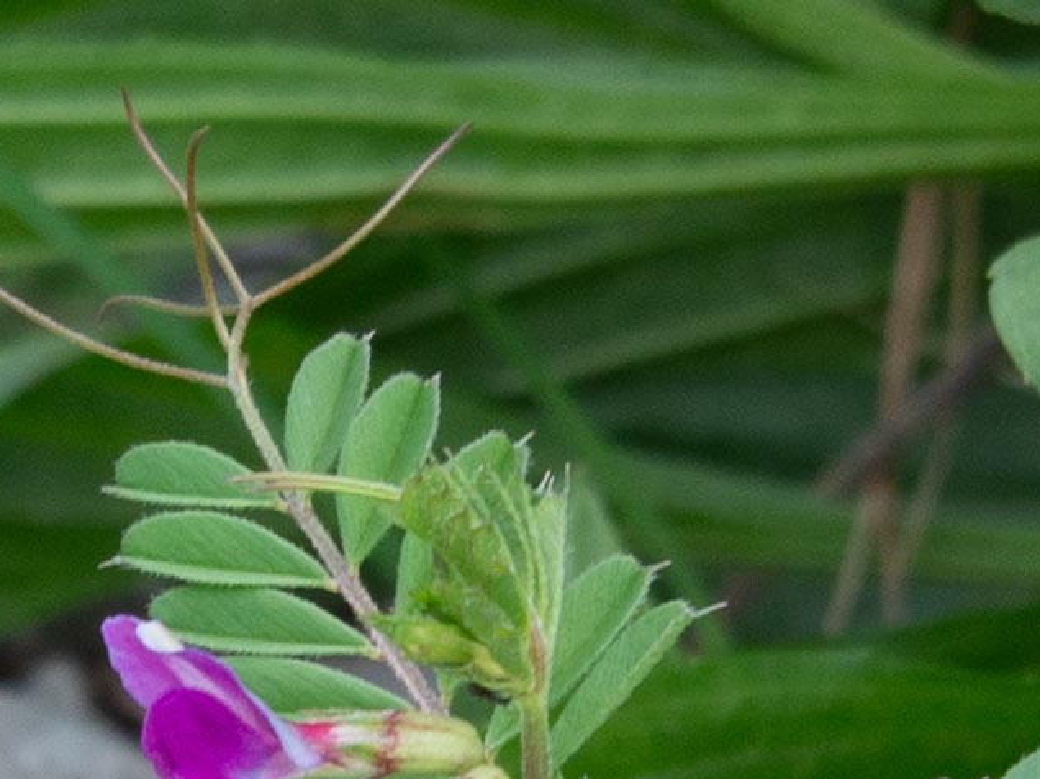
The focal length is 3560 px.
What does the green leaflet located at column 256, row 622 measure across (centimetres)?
0.5 cm.
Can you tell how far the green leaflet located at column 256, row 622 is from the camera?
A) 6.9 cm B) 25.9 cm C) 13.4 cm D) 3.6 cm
B
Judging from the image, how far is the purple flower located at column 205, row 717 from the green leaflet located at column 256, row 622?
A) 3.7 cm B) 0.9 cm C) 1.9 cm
A
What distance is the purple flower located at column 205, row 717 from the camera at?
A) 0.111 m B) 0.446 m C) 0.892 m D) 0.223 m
D
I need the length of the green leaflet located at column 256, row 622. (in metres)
0.016 m.
